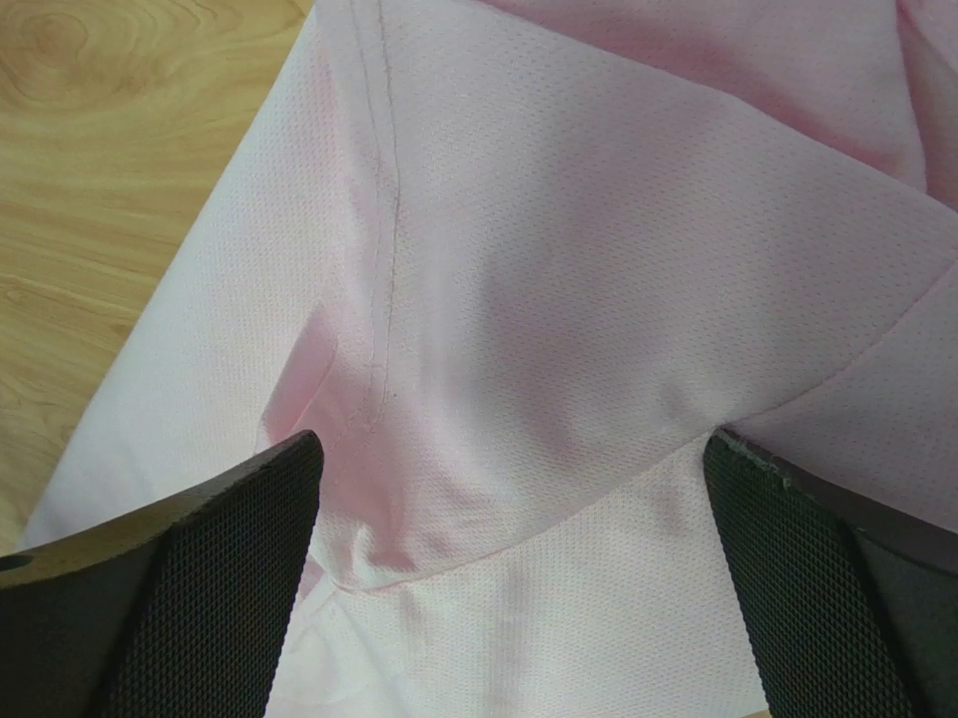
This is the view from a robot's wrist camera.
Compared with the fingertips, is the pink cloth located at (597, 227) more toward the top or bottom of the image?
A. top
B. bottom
A

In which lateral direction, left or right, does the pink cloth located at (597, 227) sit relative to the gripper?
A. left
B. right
B

